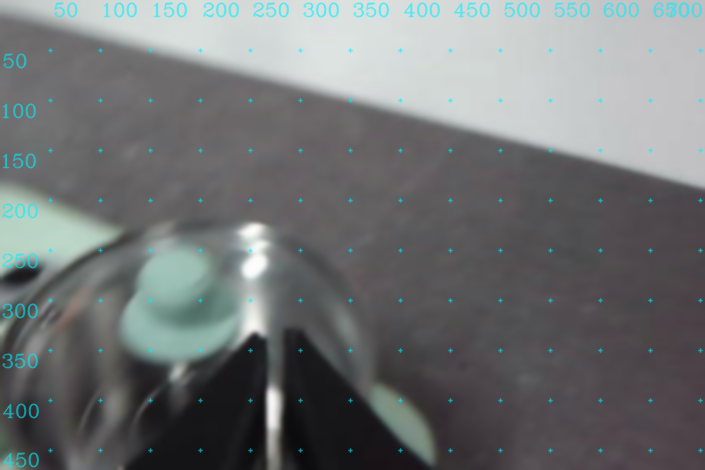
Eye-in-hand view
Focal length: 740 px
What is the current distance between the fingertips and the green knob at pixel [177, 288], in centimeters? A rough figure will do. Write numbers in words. seventeen centimetres
